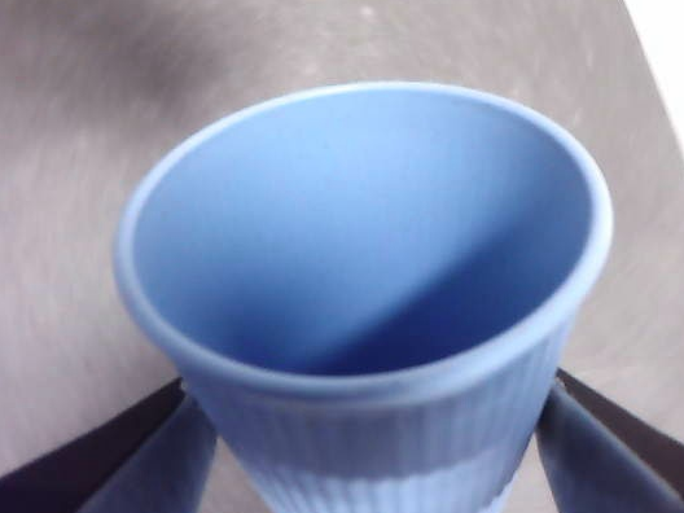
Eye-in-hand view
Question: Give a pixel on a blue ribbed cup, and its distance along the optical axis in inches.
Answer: [368, 289], 5.5 inches

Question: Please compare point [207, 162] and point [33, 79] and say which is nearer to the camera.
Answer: Point [207, 162], by the look of it.

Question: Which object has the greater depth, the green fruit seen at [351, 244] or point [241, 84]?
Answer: I don't see a green fruit.

